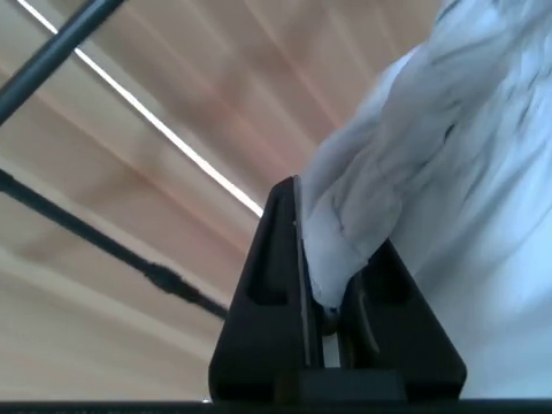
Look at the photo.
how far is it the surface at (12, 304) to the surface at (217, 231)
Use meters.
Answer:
Just about 0.475m.
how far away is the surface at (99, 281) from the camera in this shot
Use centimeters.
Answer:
Close to 87.8cm.
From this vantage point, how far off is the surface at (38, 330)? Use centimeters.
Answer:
That's 90.3cm.
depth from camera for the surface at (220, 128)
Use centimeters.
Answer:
76.6cm or so.
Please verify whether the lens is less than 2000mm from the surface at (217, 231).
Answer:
Yes.
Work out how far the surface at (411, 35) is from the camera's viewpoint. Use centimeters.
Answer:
It's about 79.4cm away.
